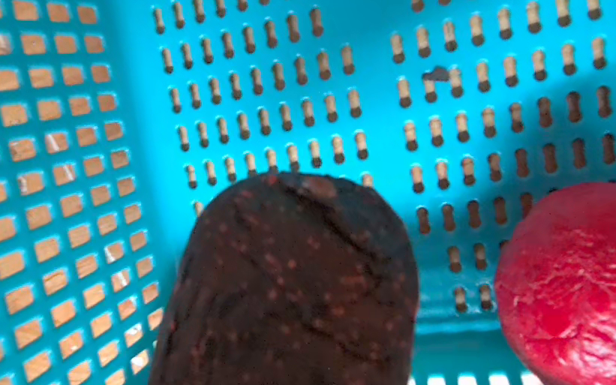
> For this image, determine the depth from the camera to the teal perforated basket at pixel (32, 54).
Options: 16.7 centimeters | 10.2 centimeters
16.7 centimeters
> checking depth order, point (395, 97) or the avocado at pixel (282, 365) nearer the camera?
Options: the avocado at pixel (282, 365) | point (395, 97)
the avocado at pixel (282, 365)
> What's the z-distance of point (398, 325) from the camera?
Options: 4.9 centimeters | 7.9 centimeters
7.9 centimeters
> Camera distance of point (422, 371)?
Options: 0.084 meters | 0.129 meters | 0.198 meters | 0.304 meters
0.198 meters
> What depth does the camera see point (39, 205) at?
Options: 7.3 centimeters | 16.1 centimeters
16.1 centimeters
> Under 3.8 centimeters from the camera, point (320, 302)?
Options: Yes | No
No
